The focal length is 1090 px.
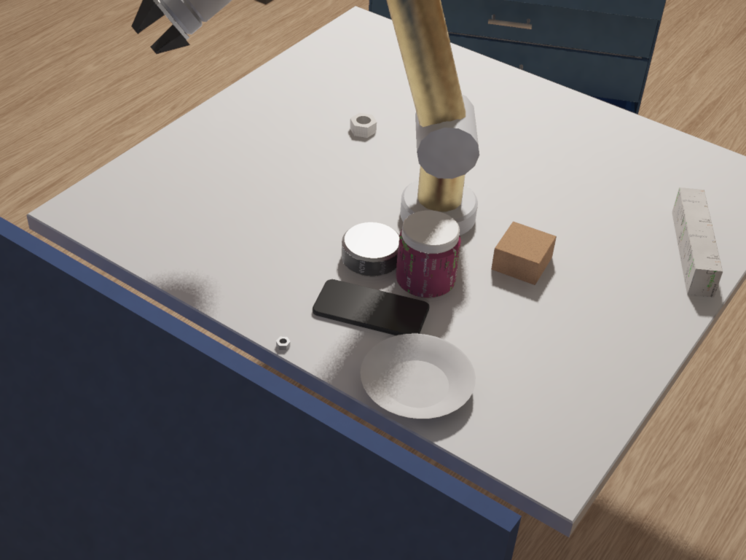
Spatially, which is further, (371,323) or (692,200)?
(692,200)

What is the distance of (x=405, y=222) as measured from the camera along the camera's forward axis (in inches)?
57.50

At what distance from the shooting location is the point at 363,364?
1364 mm

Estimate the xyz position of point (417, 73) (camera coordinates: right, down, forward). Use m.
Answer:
(0.059, -0.272, 1.428)

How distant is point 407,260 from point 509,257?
0.508 ft

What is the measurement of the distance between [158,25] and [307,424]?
258.2 centimetres

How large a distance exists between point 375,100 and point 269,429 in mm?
922

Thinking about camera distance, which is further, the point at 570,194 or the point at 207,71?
the point at 207,71

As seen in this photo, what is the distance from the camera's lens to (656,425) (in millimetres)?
2232

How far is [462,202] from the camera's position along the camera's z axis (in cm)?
159.8

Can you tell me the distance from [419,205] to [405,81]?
397 millimetres

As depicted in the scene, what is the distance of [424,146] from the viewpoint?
1.485 metres

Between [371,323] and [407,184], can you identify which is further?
[407,184]

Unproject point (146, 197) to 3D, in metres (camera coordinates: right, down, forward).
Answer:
(-0.340, -0.124, 1.629)

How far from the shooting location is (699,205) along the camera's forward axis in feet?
5.231

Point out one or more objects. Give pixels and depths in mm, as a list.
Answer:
- can (370,249): 1509 mm
- box (523,252): 1510 mm

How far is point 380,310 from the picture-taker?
4.783 feet

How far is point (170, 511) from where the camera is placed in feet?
4.248
